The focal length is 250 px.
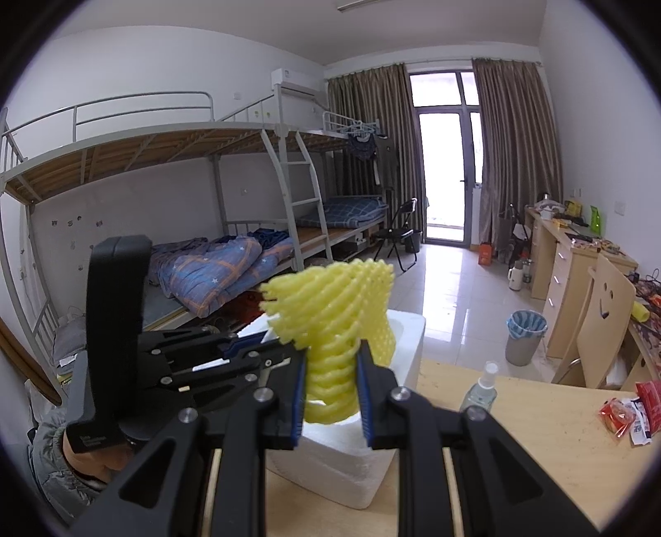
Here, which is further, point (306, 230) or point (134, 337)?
point (306, 230)

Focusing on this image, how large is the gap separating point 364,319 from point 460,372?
1.130 feet

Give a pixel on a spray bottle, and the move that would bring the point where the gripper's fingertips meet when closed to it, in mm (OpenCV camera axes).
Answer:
(481, 386), offset (156, 74, 84)

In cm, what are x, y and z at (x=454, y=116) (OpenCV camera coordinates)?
(165.5, -221.3, 257.0)

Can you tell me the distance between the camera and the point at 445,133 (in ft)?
8.997

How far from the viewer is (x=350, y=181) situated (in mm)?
3633

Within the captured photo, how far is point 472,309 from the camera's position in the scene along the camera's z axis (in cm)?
180.5

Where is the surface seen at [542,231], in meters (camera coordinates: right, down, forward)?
(1.775, -0.414, 1.547)

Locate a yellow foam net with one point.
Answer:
[335, 318]

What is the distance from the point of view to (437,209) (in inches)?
128.21

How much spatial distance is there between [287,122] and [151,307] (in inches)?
108.29

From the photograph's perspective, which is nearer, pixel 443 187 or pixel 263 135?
pixel 263 135

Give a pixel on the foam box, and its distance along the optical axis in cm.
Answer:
(343, 463), 13.4 cm

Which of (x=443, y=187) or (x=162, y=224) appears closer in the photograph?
(x=162, y=224)

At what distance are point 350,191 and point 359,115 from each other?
1.197 meters

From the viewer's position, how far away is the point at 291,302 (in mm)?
99

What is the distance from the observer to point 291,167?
3058 mm

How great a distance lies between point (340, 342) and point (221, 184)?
8.533ft

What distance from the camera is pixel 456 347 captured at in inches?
56.67

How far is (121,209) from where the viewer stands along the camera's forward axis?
1482 millimetres
